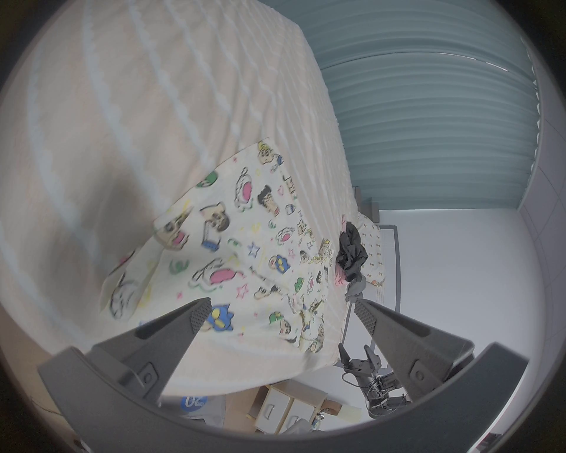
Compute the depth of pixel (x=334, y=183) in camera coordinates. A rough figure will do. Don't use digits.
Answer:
seven hundred thirty-three millimetres
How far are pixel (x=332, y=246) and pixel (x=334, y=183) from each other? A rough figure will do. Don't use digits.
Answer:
three hundred fourteen millimetres
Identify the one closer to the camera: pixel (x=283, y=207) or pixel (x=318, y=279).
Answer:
pixel (x=283, y=207)
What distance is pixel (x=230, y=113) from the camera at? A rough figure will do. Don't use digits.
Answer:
one hundred ninety-seven millimetres
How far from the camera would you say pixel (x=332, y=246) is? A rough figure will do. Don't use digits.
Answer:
six hundred eighty-six millimetres
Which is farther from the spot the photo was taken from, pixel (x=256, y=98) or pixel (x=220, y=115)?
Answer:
pixel (x=256, y=98)
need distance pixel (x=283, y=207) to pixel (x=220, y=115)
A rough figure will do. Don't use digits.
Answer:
two hundred five millimetres
